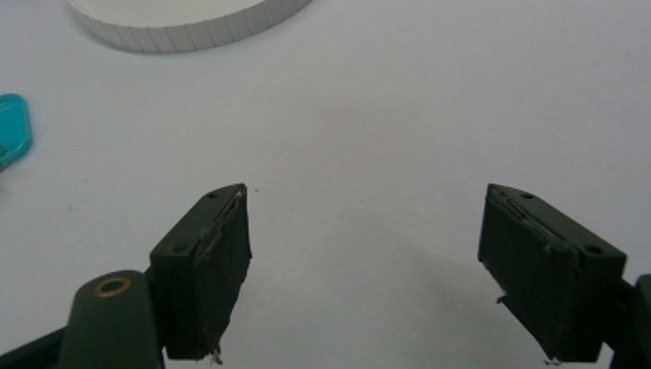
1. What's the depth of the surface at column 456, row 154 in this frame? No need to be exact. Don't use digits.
fifteen centimetres
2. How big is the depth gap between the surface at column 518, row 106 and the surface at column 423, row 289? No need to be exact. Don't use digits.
four centimetres
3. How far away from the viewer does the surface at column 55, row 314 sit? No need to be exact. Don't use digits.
thirteen centimetres
